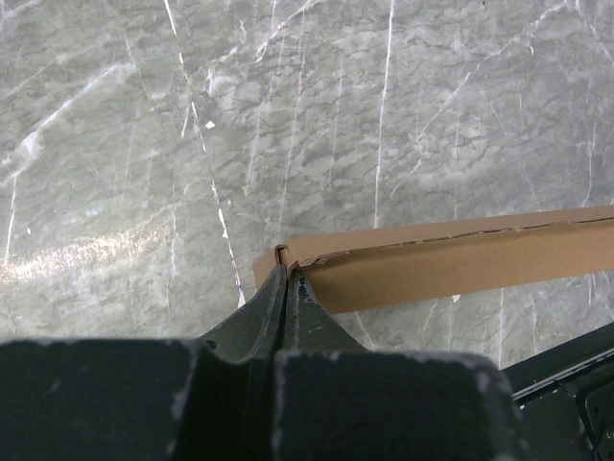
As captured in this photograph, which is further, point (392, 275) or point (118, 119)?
point (118, 119)

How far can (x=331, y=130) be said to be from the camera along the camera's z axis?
30.9 cm

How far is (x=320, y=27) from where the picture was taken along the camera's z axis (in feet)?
1.045

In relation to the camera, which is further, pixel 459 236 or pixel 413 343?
pixel 413 343

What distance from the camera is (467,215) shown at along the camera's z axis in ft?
1.086

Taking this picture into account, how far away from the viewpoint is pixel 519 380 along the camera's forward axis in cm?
32.6

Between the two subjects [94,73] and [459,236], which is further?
[94,73]

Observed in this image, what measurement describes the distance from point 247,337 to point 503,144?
350mm

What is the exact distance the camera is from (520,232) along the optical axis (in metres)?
0.162

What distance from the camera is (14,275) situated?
243mm

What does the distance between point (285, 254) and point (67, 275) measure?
180 millimetres

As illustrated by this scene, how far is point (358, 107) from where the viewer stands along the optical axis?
31.8 cm

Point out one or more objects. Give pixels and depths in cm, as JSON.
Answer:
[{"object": "paper box", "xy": [460, 257], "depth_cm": 16.3}]

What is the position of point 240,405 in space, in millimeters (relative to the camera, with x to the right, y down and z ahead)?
(-9, 24, 53)

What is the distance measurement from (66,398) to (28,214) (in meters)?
0.274

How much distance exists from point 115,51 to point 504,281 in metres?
0.299

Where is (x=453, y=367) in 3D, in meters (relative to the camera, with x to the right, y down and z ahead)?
(0.013, 0.012, 0.033)

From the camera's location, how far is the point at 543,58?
0.376 m
